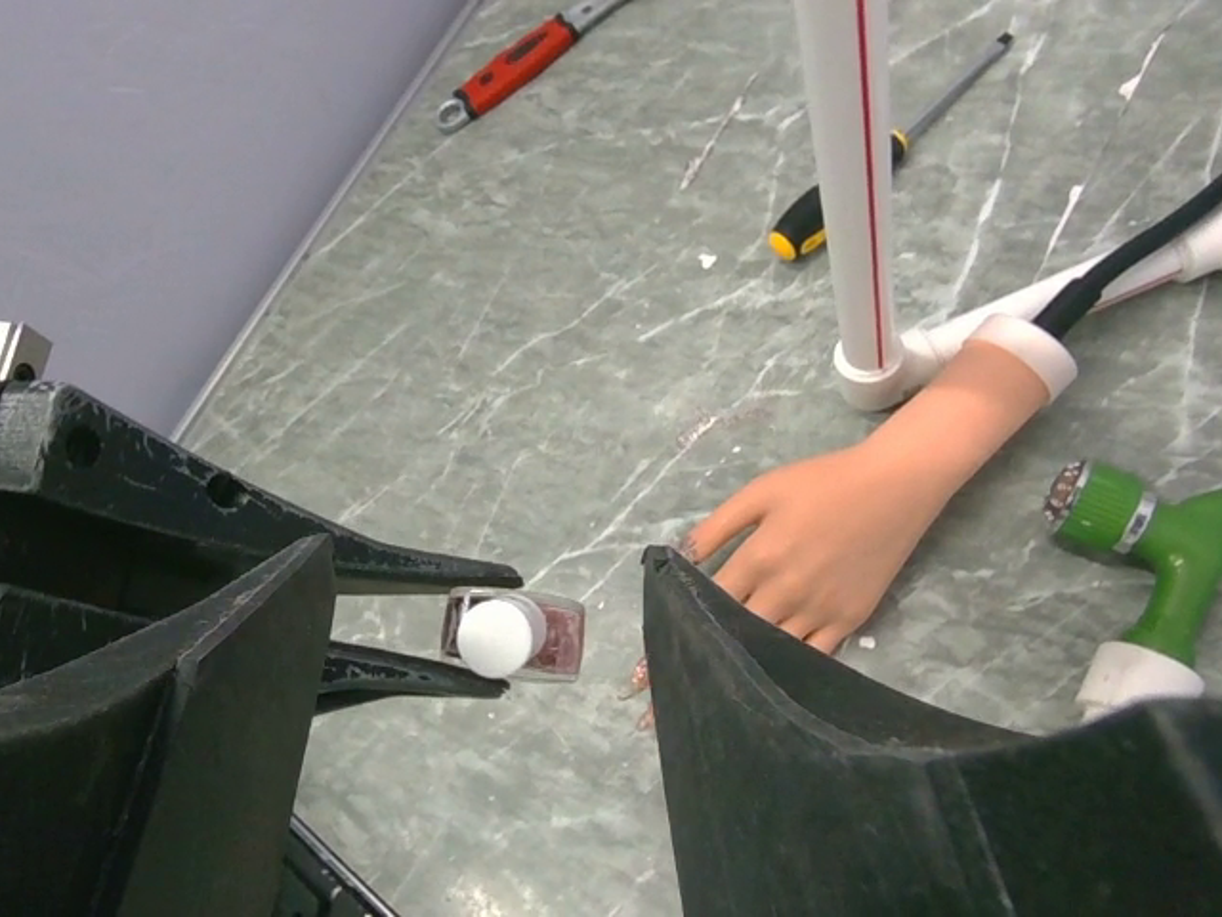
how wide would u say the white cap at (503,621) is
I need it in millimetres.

roughly 20 millimetres

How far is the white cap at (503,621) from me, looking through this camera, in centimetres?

The camera is 19.2 centimetres from the white cap at (503,621).

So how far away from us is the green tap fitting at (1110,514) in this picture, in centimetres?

Around 36.4 centimetres.

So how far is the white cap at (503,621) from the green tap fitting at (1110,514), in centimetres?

I get 31.8 centimetres.

